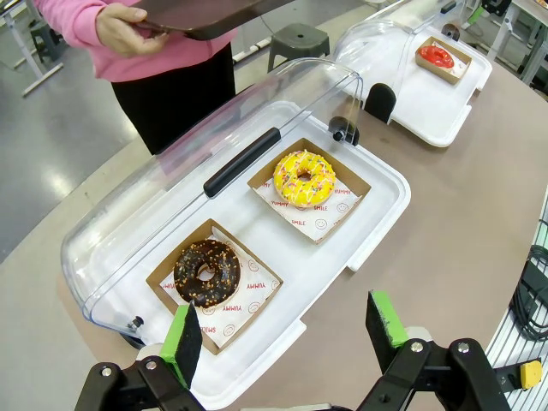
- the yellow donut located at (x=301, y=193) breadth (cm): 9.1
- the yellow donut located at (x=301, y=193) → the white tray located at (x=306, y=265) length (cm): 10.5
